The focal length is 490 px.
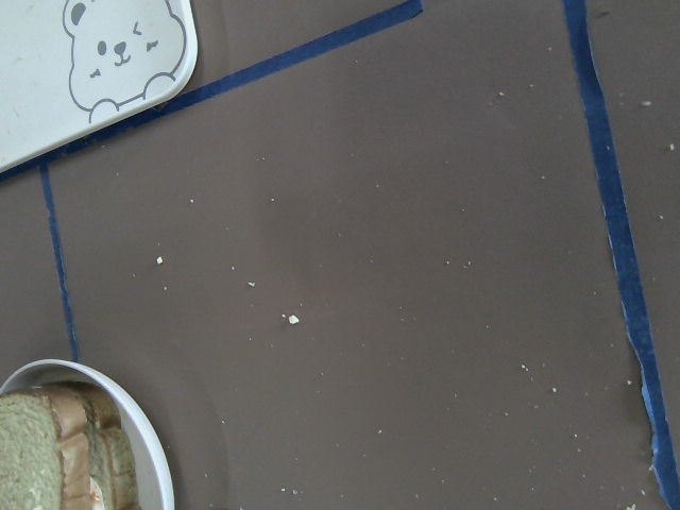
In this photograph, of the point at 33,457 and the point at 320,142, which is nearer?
the point at 320,142

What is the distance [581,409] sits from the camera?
0.25 meters

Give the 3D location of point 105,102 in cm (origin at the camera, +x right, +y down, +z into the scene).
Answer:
(-17.6, -11.3, 36.6)

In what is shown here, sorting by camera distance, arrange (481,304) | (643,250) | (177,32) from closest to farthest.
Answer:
(643,250) < (481,304) < (177,32)

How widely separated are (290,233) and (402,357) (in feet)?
0.34

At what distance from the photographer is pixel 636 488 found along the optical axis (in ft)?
0.79

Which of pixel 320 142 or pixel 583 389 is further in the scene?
pixel 320 142

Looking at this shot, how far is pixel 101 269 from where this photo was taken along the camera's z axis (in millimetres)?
382

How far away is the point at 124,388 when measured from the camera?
1.245 feet

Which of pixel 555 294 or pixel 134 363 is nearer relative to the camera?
pixel 555 294

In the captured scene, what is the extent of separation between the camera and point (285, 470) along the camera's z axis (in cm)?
32.3

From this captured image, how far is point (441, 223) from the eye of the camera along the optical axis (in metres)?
0.27

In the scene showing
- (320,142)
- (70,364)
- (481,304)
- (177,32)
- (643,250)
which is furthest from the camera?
(70,364)

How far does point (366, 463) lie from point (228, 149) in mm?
219

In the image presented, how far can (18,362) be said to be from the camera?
1.412ft

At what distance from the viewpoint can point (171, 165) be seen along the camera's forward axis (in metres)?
0.35

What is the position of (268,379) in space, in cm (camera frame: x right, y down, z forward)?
(-4.8, 8.4, 32.5)

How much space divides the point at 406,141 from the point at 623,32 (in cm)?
11.6

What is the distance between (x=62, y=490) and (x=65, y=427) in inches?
1.57

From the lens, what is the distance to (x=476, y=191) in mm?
265

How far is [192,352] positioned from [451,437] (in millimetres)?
186

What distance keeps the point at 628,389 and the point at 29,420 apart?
38.2cm

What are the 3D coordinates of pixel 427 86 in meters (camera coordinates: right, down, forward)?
(0.048, -0.093, 0.273)
